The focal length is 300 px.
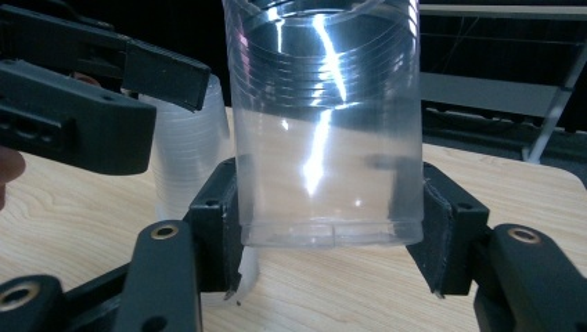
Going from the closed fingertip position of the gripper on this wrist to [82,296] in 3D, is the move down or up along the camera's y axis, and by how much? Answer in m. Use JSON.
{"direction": "down", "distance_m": 0.020}

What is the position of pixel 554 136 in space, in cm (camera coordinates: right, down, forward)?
(156.0, -17.6, 178.2)

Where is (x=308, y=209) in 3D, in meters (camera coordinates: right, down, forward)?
(0.004, 0.011, 0.074)

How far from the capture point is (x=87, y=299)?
2.42 inches

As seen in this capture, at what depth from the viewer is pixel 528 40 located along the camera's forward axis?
156.9 cm

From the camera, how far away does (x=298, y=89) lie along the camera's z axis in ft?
0.244

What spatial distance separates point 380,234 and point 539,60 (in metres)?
2.084

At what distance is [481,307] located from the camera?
0.221 ft

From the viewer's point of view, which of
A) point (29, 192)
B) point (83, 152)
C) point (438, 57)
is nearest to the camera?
point (83, 152)

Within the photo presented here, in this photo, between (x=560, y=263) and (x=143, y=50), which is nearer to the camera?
(x=560, y=263)

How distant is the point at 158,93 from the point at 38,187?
38.4cm

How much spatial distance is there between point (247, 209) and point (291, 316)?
205mm

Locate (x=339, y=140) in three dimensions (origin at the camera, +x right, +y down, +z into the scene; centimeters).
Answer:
(1.2, -0.6, 7.5)

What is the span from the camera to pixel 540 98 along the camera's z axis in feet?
4.617

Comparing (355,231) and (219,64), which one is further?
(219,64)

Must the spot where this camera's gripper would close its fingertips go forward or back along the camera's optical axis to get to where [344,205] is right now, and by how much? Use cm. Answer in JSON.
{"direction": "back", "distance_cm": 3.8}

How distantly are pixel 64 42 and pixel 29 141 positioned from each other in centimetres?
7.3

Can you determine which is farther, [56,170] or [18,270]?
[56,170]

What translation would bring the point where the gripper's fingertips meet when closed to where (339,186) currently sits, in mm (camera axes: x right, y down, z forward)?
(3, -1, -38)

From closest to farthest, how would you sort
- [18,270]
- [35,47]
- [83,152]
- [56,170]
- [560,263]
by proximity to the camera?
1. [560,263]
2. [83,152]
3. [35,47]
4. [18,270]
5. [56,170]

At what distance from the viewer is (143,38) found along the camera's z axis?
4.201 ft

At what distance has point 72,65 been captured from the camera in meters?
0.134

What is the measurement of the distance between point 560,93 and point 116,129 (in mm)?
1779

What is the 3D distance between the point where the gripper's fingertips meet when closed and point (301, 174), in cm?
3.8

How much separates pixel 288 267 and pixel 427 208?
0.749 ft

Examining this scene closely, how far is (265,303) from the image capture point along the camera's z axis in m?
0.258

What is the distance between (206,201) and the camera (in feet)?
0.237
